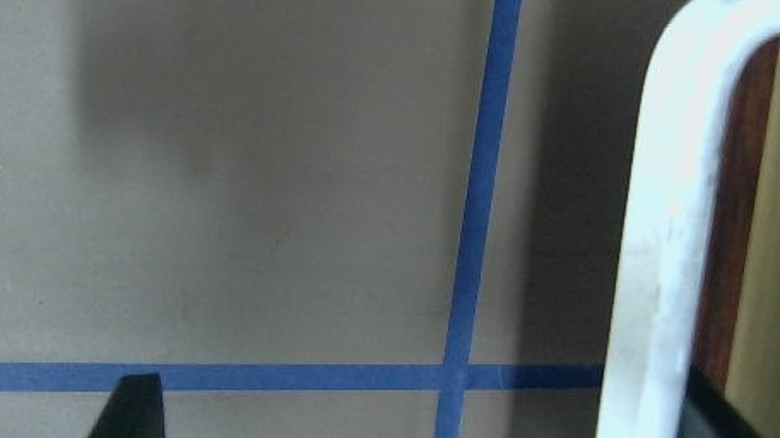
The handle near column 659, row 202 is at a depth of 130 millimeters.
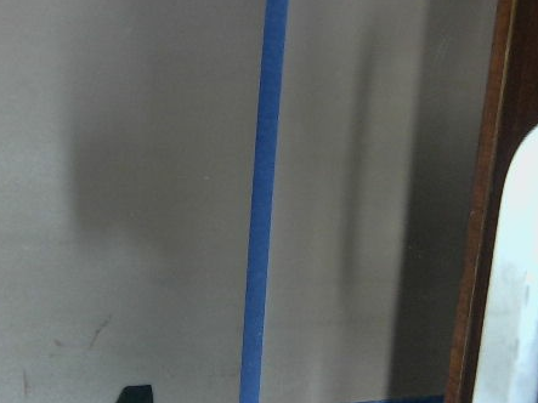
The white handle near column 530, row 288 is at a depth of 133 millimeters.
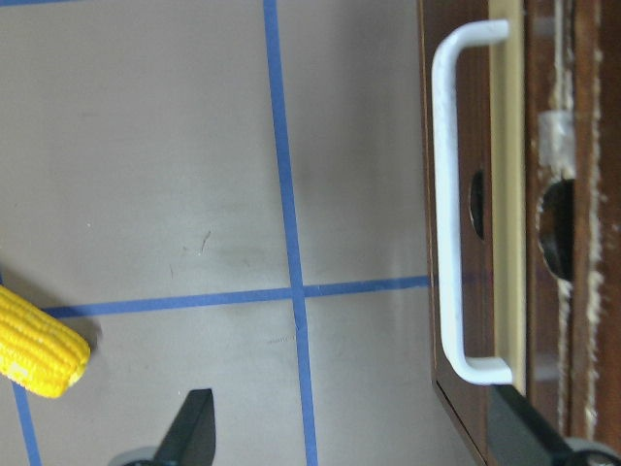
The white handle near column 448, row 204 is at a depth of 205 millimeters.
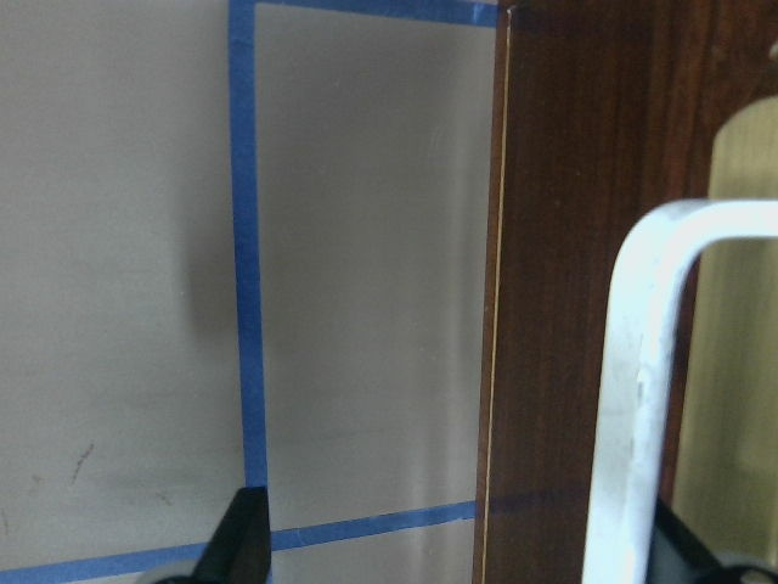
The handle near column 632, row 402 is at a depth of 131 millimeters.
